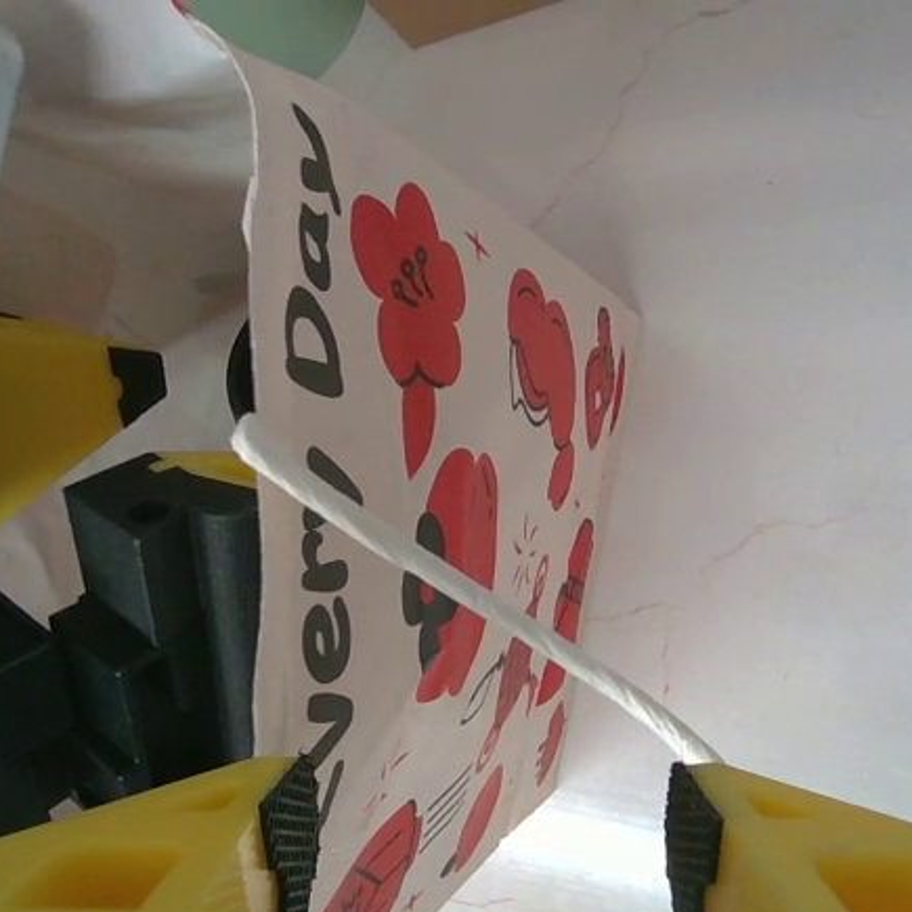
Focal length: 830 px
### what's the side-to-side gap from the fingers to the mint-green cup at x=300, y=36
left 9.0cm

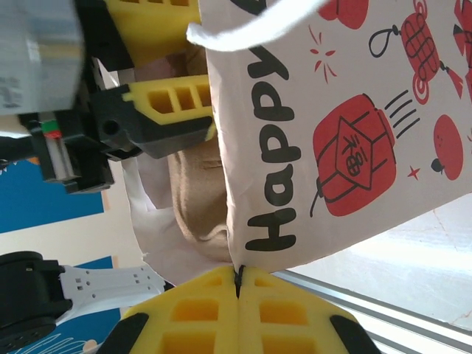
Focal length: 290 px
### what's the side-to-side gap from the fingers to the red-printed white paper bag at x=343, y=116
right 4.1cm

